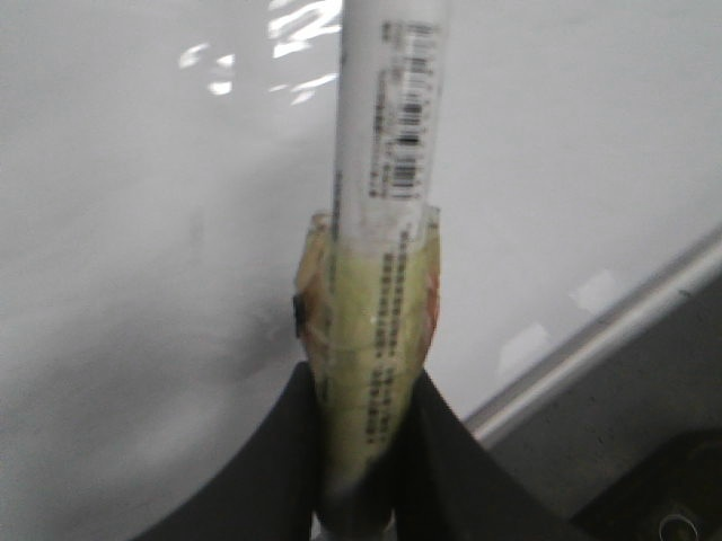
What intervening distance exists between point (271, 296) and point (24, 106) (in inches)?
3.14

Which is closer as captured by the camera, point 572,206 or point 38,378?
point 38,378

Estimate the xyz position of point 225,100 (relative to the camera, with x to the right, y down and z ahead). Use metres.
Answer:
(-0.035, -0.038, 0.144)

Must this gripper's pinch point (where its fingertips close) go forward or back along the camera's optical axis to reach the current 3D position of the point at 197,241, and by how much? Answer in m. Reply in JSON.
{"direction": "forward", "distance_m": 0.038}

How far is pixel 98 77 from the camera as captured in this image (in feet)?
0.431

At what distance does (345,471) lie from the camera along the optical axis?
0.308 ft

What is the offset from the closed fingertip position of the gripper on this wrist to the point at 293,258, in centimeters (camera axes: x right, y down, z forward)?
(-2.0, -3.0, 5.1)

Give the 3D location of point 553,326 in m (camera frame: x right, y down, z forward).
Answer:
(0.076, 0.031, 0.220)

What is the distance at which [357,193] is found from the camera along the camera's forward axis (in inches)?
3.05

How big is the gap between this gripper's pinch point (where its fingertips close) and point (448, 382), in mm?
102

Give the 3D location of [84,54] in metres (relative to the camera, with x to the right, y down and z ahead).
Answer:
(-0.064, -0.044, 0.129)

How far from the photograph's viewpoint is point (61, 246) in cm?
14.2

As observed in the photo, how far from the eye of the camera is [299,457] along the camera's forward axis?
0.079 m

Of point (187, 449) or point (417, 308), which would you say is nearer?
point (417, 308)

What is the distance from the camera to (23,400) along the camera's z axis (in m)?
0.154

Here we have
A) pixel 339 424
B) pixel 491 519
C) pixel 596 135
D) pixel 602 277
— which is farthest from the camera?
pixel 602 277

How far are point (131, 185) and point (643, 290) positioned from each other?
195 mm

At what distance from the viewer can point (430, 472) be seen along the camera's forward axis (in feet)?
0.252

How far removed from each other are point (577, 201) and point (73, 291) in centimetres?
16.4

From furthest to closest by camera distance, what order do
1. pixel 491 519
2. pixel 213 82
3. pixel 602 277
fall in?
pixel 602 277 > pixel 213 82 > pixel 491 519

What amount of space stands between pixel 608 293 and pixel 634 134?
6.4 centimetres

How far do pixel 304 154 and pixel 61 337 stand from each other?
3.22 inches

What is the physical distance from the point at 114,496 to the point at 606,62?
0.684 ft

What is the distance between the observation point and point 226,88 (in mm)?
143

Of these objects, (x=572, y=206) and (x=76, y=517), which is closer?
(x=76, y=517)

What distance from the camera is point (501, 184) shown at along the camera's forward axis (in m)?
0.186

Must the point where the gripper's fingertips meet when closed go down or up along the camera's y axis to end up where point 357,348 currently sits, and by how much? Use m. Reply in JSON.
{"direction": "up", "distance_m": 0.018}
